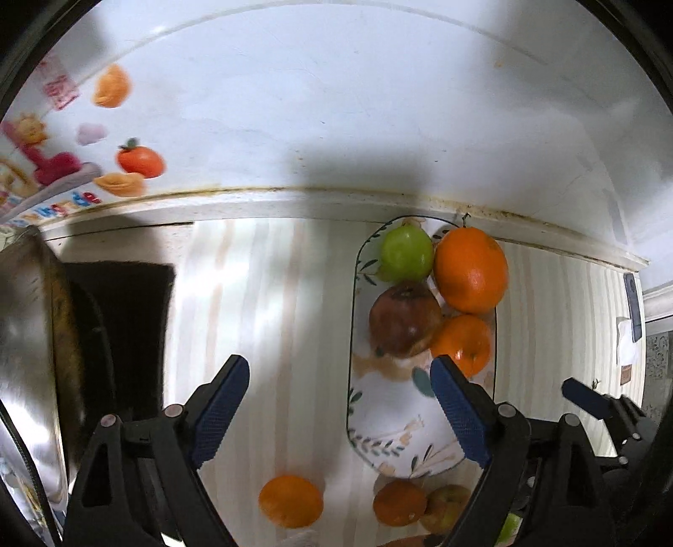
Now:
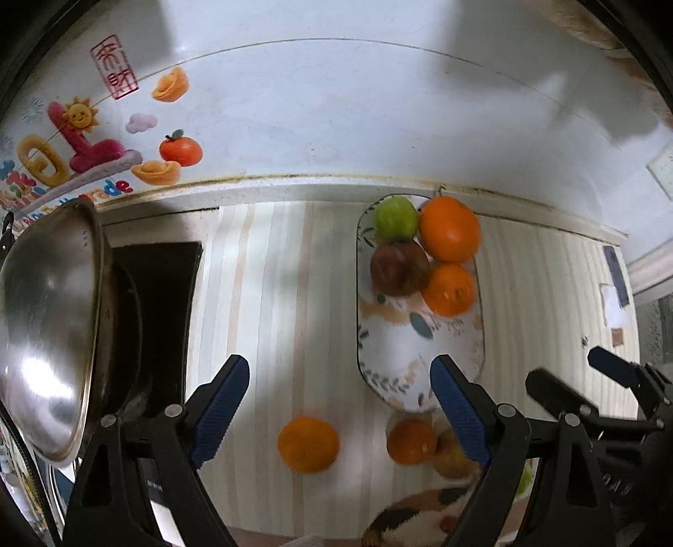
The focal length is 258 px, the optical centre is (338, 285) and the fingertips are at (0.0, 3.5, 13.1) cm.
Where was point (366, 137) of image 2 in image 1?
[373, 145]
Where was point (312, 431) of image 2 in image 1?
[294, 494]
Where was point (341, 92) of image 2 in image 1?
[336, 82]
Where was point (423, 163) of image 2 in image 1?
[446, 180]
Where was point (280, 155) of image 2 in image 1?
[259, 164]
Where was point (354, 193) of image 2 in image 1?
[354, 212]
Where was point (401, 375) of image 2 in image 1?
[395, 437]
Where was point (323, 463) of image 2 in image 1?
[305, 521]
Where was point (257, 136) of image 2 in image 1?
[227, 141]
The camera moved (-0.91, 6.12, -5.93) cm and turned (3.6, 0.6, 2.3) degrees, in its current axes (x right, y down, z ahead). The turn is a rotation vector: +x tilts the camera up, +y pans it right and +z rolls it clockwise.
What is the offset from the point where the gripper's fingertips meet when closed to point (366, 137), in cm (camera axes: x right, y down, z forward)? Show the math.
In image 1: (373, 145)
Lens distortion: too large to triangulate
Estimated depth ≈ 25.0 cm
Right of the camera ≈ 3.1 cm
Down from the camera ≈ -16.3 cm
From the fingertips = (right, down, depth) - fingertips = (3.1, -16.3, 25.0) - (0.0, 3.5, 13.1) = (3.1, -19.8, 11.9) cm
Would the fingertips close on that exact spot? no
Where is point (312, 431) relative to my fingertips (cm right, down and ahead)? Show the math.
In image 1: (294, 494)
Lens distortion: too large to triangulate
Estimated depth ≈ 22.3 cm
Right of the camera ≈ -2.6 cm
Down from the camera ≈ 14.3 cm
From the fingertips = (right, down, depth) - fingertips = (-2.6, 14.3, 22.3) - (0.0, 3.5, 13.1) = (-2.6, 10.8, 9.2) cm
Would the fingertips close on that exact spot? no
